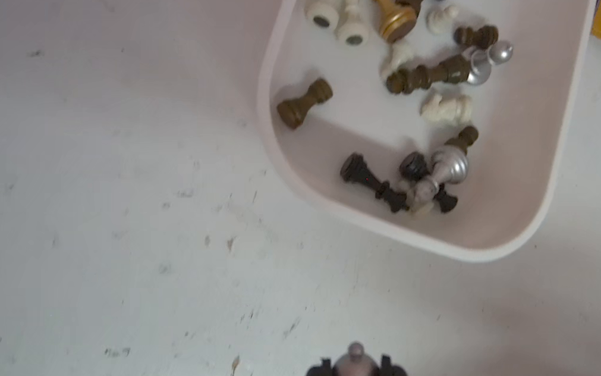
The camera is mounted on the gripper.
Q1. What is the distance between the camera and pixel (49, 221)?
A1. 21.8 cm or so.

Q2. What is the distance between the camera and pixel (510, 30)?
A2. 26.5 cm or so.

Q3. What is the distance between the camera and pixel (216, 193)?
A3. 23.2 cm or so.

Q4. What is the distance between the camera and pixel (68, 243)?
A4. 21.9 cm or so.

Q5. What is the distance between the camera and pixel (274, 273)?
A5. 23.8 cm or so.

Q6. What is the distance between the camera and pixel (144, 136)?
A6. 22.6 cm or so.

